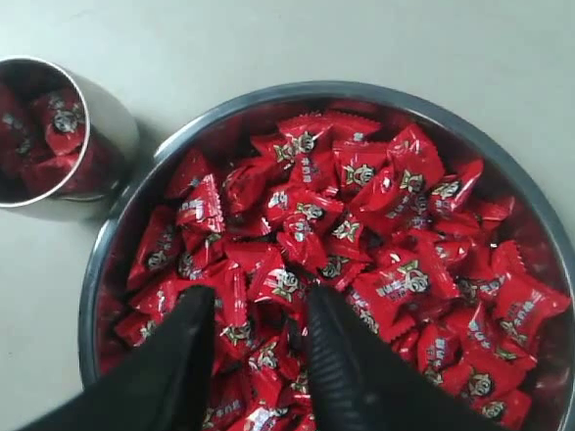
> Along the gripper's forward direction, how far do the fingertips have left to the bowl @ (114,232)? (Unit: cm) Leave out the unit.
11.4
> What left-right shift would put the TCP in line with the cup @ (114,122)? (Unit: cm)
left 6.9
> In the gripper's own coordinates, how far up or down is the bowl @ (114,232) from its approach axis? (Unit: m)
down 0.030
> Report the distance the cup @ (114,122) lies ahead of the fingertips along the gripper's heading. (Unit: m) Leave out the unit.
0.125
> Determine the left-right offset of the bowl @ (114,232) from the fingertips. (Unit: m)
left 0.071
